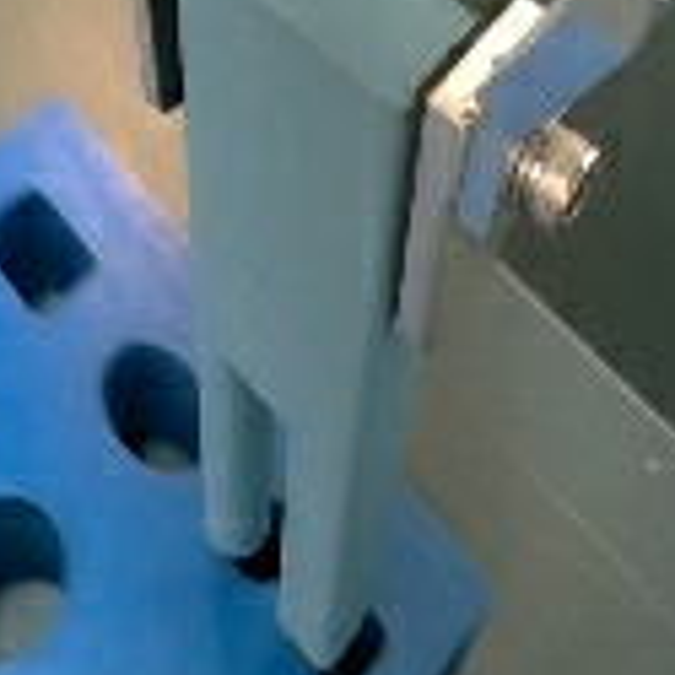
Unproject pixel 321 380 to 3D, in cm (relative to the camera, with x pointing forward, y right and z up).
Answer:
(15.2, -0.3, -0.6)

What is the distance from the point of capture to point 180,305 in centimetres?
30.2

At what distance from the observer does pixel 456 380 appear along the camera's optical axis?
1.176 ft

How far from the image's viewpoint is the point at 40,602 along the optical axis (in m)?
0.291

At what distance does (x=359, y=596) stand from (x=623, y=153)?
0.197 metres

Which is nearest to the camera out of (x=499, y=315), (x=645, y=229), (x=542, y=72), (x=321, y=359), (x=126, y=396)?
(x=542, y=72)

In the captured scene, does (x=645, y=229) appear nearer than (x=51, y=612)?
No

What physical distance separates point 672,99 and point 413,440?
0.134m

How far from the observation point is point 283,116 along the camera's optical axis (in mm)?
128

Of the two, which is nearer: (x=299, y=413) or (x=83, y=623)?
(x=299, y=413)

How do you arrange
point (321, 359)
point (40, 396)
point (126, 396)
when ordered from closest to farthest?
point (321, 359) < point (40, 396) < point (126, 396)

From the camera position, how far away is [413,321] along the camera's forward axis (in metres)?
0.130

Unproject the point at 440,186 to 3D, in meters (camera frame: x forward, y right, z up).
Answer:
(0.115, 0.014, 0.015)

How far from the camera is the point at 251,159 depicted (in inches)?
5.44

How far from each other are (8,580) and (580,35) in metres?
0.257

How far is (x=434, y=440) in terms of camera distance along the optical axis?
13.53 inches

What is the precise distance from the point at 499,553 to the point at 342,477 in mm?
177

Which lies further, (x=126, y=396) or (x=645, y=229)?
(x=645, y=229)

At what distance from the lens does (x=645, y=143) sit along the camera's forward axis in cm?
32.9

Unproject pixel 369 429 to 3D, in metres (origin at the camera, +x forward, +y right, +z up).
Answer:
(0.155, 0.006, -0.013)

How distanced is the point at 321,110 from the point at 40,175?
234mm

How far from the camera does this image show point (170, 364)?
0.297 m

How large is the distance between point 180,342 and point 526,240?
16.4cm
